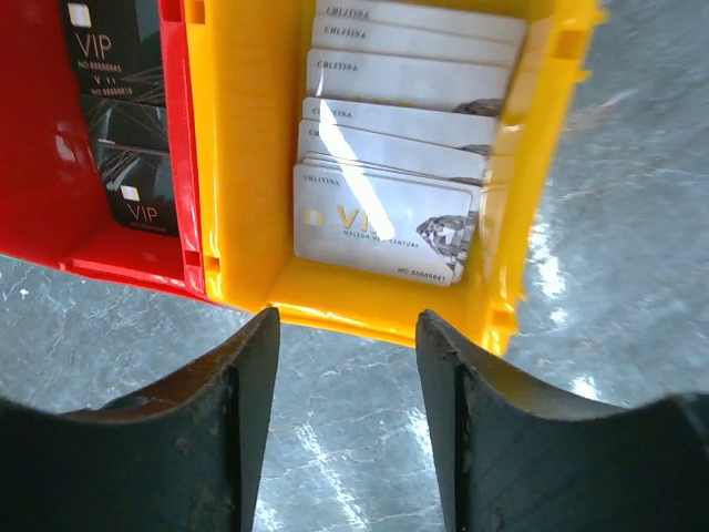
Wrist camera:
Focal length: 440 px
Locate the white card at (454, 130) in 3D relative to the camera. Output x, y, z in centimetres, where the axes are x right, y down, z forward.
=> (4.4, -6.0, 18.8)
